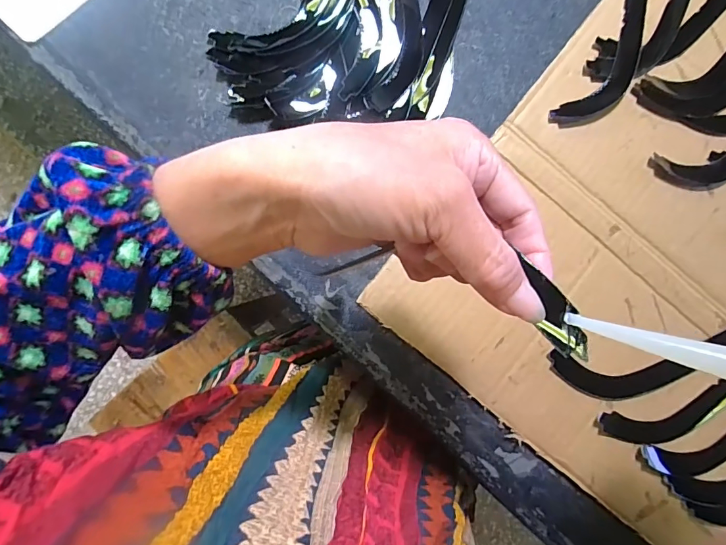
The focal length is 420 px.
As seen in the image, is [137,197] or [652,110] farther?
[652,110]

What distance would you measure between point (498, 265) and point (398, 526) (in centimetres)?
25.3

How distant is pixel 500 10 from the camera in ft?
1.138

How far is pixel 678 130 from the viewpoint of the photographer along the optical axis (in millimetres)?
344

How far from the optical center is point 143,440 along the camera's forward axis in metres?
0.269

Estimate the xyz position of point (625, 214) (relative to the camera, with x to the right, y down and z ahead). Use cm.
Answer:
(22.4, -4.9, 34.3)

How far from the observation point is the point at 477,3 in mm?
346

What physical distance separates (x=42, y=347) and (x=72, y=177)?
0.265 feet

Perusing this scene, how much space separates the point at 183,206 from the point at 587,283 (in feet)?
1.019

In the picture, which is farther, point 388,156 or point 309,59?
point 309,59

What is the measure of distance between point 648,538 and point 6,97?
4.895 feet

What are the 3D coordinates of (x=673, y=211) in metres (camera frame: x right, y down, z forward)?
(0.270, -0.053, 0.346)

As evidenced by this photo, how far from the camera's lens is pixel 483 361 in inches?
13.41

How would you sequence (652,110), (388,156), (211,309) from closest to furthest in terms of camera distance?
(388,156), (211,309), (652,110)

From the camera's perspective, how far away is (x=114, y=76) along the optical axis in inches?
13.35

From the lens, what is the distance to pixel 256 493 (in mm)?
263

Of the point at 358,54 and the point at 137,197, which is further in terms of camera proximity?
the point at 358,54

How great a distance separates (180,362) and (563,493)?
475mm

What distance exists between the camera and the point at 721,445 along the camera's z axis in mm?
325

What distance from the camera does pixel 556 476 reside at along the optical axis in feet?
1.144

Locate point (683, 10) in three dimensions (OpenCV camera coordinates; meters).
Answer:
(0.293, -0.240, 0.351)

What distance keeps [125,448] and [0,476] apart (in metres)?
0.064

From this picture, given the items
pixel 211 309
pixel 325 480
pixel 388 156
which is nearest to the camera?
pixel 388 156
